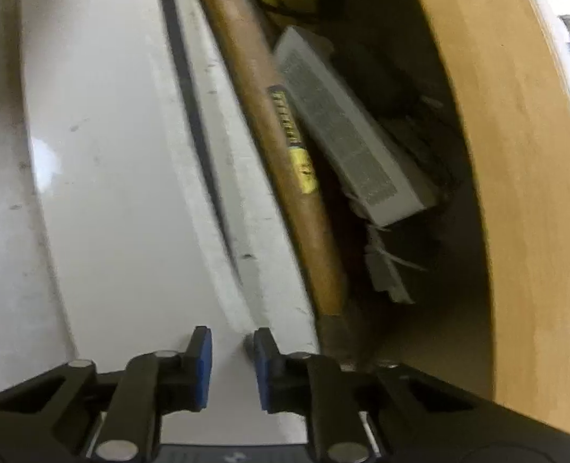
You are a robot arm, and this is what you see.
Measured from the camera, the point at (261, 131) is 208 mm away.
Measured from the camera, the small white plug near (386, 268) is 261 mm away.
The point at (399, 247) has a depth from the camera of 261 mm.
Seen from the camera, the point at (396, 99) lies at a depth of 230 mm.
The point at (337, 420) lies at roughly 66 mm from the camera.
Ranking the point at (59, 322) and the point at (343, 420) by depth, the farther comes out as the point at (59, 322).
